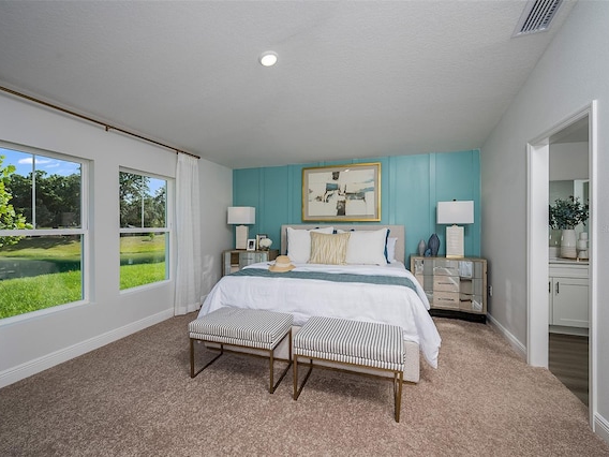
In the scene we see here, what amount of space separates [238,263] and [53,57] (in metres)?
3.49

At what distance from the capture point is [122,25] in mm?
1512

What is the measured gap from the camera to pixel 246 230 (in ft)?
16.1

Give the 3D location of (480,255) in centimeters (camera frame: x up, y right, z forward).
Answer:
(-41, 263, 403)

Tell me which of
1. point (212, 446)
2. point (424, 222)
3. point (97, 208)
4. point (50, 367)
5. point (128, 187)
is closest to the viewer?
point (212, 446)

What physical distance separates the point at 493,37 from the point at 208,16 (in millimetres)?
1771

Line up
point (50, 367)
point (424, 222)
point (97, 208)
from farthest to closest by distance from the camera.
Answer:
point (424, 222), point (97, 208), point (50, 367)

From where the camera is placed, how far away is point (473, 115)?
288cm

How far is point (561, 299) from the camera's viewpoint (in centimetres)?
314

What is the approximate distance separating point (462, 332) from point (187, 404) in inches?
121

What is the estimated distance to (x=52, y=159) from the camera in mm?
2542

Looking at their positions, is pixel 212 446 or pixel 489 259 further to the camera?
pixel 489 259

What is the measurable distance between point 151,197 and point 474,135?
444 centimetres

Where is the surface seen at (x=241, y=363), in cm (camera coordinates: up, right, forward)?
(-126, -60, 245)

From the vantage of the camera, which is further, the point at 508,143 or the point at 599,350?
the point at 508,143

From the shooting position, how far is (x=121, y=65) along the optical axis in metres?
1.88

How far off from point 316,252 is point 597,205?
8.68 ft

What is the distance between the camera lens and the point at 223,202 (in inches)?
196

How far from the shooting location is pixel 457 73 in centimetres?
209

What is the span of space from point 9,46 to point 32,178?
4.03 feet

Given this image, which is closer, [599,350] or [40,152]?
[599,350]

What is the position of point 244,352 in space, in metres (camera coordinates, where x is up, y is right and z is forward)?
(-1.19, -0.58, 2.51)

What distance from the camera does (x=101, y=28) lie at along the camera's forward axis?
5.01 ft
